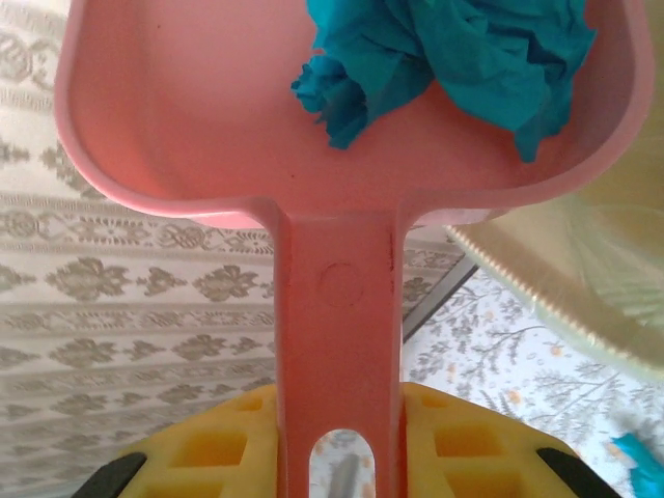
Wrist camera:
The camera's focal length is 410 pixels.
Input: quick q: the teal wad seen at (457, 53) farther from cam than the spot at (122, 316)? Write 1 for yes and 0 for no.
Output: 0
